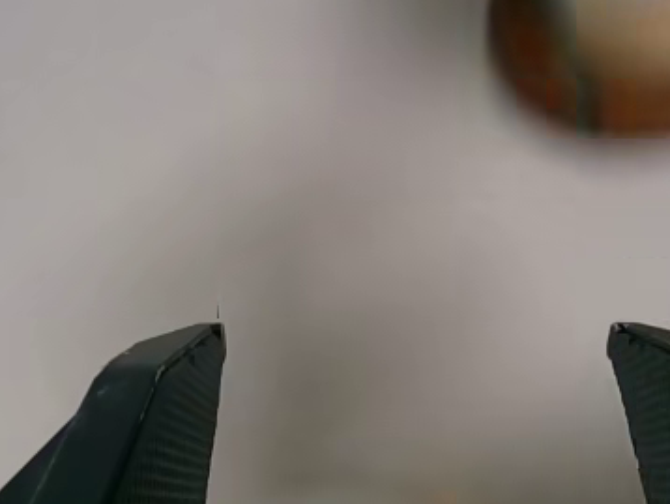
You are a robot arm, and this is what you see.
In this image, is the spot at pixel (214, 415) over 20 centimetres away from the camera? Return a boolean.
False
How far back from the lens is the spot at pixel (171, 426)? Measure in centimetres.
About 7.6 centimetres.
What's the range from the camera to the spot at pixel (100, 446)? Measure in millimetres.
It's 67 millimetres away.
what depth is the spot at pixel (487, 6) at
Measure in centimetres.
It's 27.3 centimetres away.
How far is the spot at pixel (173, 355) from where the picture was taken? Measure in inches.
I'd say 3.2 inches.
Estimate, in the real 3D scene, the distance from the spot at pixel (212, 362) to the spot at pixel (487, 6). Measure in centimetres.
Around 21.6 centimetres, point to point.
